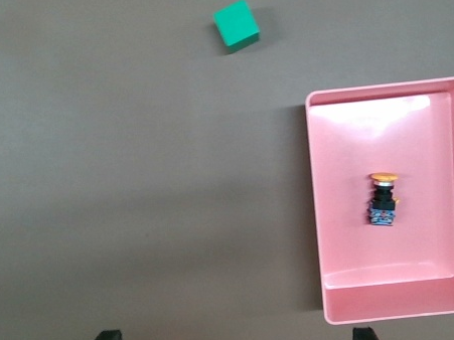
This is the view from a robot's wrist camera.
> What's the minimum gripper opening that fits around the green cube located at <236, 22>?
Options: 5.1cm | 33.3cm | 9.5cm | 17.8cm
5.1cm
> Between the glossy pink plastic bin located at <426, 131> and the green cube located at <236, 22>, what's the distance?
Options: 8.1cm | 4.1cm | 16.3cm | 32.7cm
32.7cm
